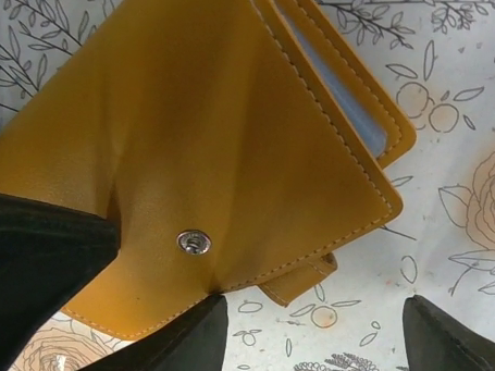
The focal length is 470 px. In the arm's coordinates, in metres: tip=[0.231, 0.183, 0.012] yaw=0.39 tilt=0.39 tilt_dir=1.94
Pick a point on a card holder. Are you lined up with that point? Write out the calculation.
Card holder: at (214, 130)
Going straight down, the gripper lands at: (314, 288)
Offset right in the picture ≈ -0.022 m
Offset up in the picture ≈ 0.061 m
Picture right, in the arm's axes = (cos(yaw), sin(yaw)) = (cos(0.39), sin(0.39)) = (0.925, 0.380)
Picture up, in the arm's axes = (-sin(yaw), cos(yaw)) = (-0.380, 0.925)
Move = offset right * picture right + offset up * picture up = -0.022 * (0.925, 0.380) + 0.061 * (-0.380, 0.925) = (-0.044, 0.048) m
Target = tip + move = (0.231, 0.183) + (-0.044, 0.048) = (0.187, 0.231) m
Length of the move = sqrt((-0.044)^2 + 0.048^2) = 0.065 m
Lined up (within 0.02 m)? 0.065 >= 0.02, so no
